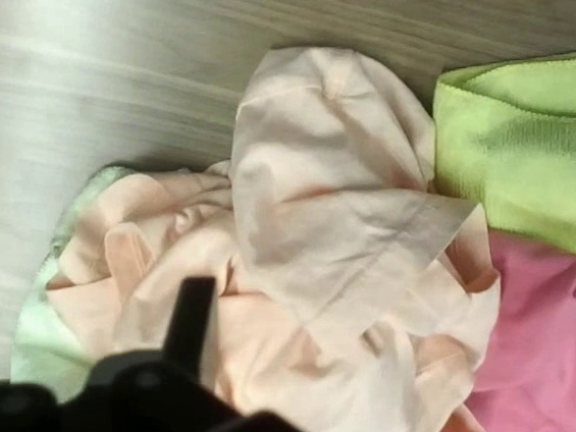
Check whether the distance from the camera to pixel (x=160, y=289) exceeds 30 centimeters. Write 1 for yes and 0 for no.
=> 1
Depth of pixel (x=344, y=206) from the viewer? Report lengths in centimeters.
=> about 34.9 centimeters
Estimate the distance between the camera and the peach t-shirt @ (x=336, y=237). Report lengths in centimeters.
=> about 34.7 centimeters
Which of pixel (x=197, y=280) and pixel (x=97, y=202) is at the greater distance from the camera?
=> pixel (x=97, y=202)
Report the point-to-point distance between pixel (x=344, y=206) and the peach t-shirt @ (x=336, y=237). Report lengths in centimeters.
=> about 1.5 centimeters
What's the camera depth reading for pixel (x=228, y=58)? Report lengths in centimeters.
=> about 39.1 centimeters
Would pixel (x=562, y=36) be more than 20 centimeters from the camera in this shot? Write 1 for yes and 0 for no.
=> 1
